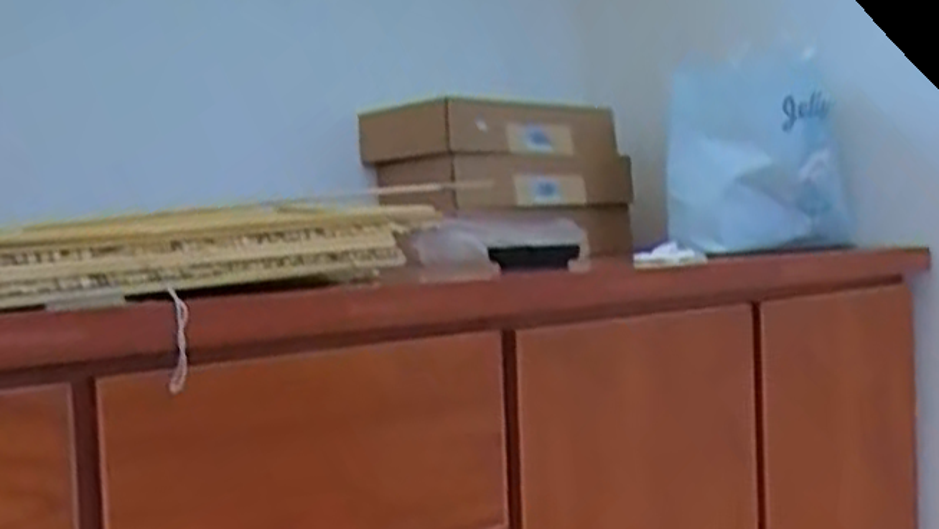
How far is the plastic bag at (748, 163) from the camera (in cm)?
138.5
